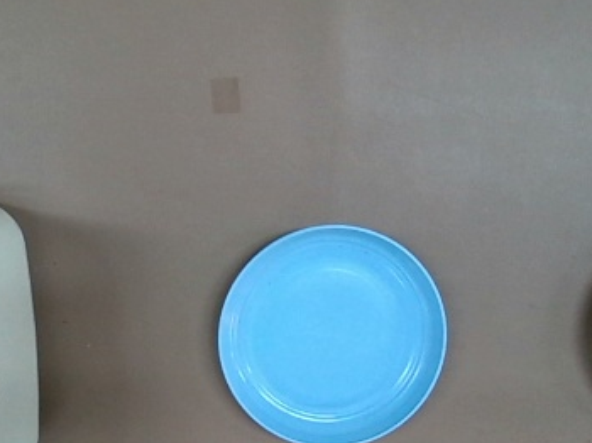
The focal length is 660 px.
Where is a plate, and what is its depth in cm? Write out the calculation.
Location: (332, 332)
Edge pixels: (219, 336), (445, 336)
Size in pixels = 445 - 219 = 226 px
Physical size ≈ 19.8 cm
Distance = focal length × physical size / size in pixels = 660 × 19.8 / 226 = 57.8 cm
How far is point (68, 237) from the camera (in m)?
0.57
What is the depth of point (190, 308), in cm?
58.6
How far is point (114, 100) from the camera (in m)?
0.56
